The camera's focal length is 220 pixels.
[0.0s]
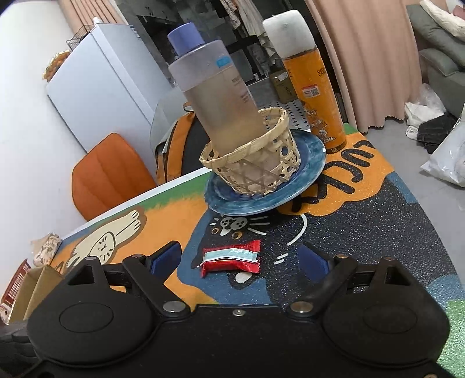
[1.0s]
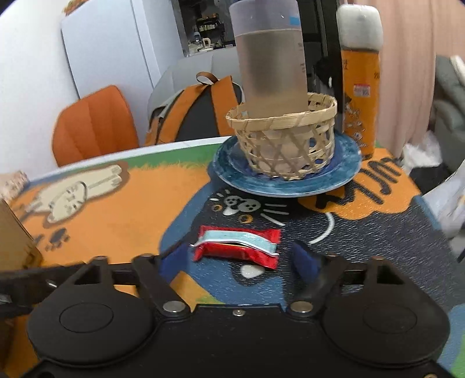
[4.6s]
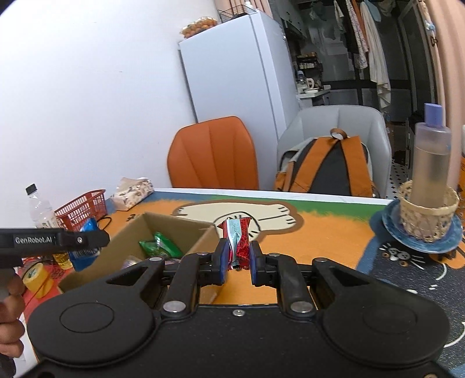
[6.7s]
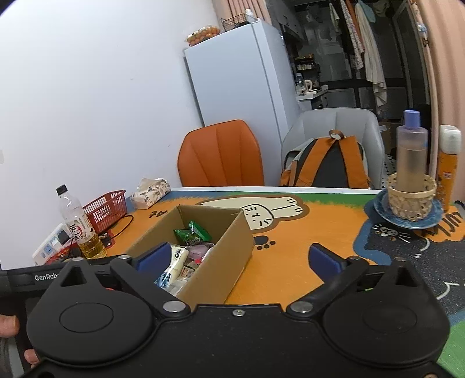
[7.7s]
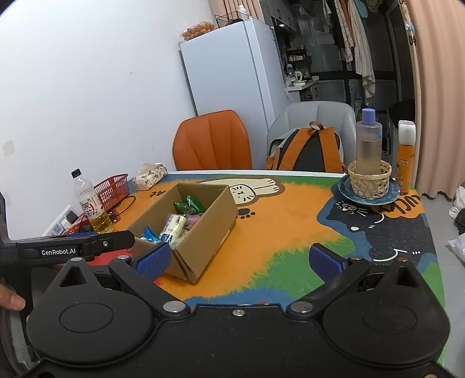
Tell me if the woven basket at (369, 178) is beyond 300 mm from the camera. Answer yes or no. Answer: Yes.
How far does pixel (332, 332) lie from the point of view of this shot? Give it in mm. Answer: 42 mm.
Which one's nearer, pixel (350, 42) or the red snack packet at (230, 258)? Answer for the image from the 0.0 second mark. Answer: The red snack packet at (230, 258).
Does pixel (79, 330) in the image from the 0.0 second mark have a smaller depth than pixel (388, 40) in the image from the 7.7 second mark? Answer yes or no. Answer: Yes.
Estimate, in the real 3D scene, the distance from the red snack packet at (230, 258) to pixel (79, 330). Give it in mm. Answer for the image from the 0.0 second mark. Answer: 171 mm.
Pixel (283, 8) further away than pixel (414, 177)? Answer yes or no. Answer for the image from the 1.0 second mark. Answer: No.
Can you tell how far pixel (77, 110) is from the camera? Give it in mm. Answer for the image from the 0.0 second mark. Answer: 899 mm.
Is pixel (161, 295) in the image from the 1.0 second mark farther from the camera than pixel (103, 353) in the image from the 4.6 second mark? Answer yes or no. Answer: Yes.
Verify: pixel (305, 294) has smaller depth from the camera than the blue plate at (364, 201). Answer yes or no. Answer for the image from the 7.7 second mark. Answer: Yes.
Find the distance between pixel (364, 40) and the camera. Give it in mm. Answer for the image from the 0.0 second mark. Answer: 966 mm.
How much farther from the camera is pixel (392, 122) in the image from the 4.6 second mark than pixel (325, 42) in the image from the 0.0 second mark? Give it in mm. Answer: 1232 mm.
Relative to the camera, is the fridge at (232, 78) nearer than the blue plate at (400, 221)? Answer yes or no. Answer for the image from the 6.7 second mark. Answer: No.
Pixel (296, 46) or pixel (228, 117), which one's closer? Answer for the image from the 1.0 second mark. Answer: Pixel (296, 46).
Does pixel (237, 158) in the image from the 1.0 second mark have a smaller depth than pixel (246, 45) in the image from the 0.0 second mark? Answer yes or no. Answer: Yes.
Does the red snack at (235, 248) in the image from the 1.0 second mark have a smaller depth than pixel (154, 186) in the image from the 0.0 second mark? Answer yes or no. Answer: Yes.
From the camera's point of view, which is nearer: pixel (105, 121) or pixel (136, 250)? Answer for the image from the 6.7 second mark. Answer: Pixel (136, 250).
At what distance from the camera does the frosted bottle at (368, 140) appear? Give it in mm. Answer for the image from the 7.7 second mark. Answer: 397 mm.
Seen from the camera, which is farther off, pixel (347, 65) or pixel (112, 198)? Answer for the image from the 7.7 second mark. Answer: Pixel (347, 65).
